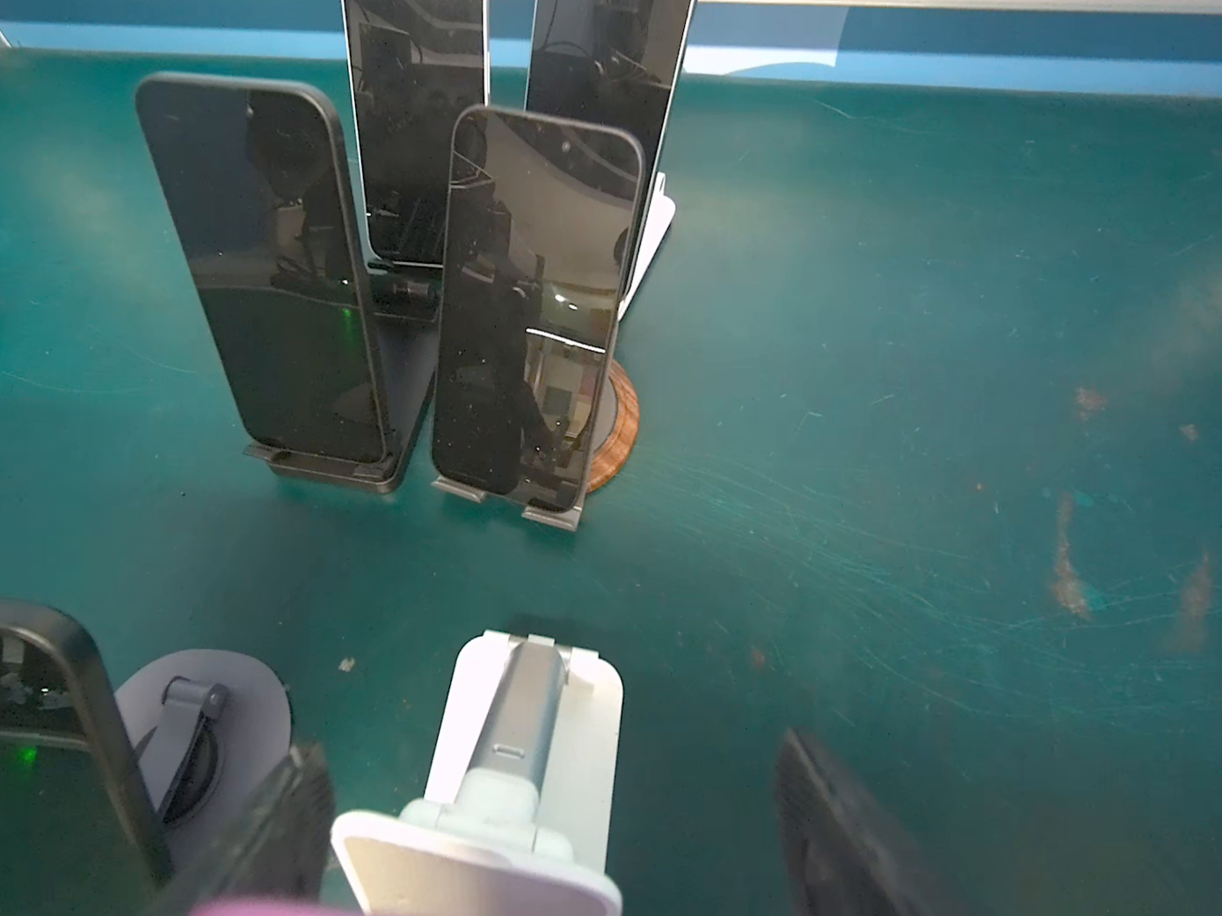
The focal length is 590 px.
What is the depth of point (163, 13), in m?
0.511
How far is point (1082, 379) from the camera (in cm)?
30.8
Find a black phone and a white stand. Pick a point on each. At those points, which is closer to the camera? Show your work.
Black phone: pixel (543, 206), depth ≈ 21.4 cm
White stand: pixel (490, 854), depth ≈ 14.3 cm
Comparison: 14.3 < 21.4
Closer to the camera: white stand
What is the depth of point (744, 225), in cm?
38.3
